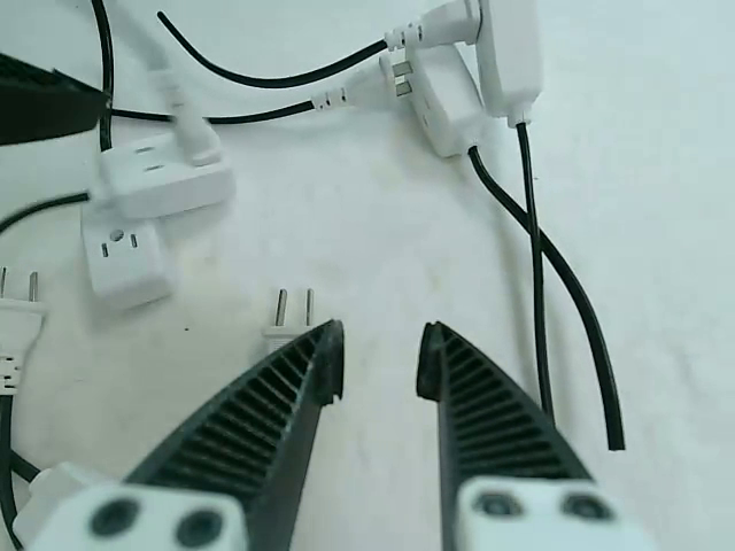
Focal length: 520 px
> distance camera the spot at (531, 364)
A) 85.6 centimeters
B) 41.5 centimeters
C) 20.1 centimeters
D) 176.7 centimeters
C) 20.1 centimeters
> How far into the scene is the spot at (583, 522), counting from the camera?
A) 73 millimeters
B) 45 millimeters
A) 73 millimeters
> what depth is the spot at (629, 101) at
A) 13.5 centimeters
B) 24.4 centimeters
B) 24.4 centimeters
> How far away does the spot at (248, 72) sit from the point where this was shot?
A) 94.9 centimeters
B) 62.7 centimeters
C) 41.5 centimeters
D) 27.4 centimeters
D) 27.4 centimeters
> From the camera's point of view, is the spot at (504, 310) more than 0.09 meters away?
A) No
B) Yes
B) Yes
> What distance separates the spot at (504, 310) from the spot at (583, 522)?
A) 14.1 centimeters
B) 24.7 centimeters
A) 14.1 centimeters
